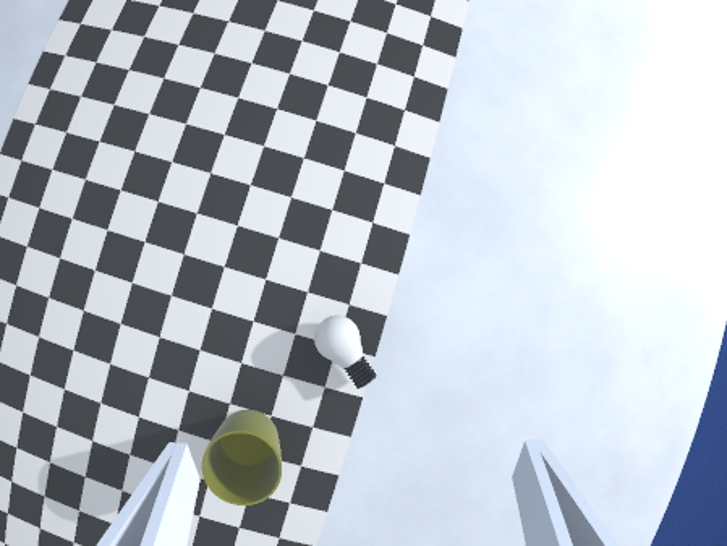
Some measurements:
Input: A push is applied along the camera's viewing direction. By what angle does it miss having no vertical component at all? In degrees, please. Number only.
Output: 80
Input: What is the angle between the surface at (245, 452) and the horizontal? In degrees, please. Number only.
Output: 0
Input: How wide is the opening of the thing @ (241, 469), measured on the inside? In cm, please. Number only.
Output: 3.6
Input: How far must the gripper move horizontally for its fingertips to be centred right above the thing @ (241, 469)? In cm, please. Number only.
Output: 5.7
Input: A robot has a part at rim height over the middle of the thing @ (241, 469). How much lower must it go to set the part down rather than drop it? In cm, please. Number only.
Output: 5.4
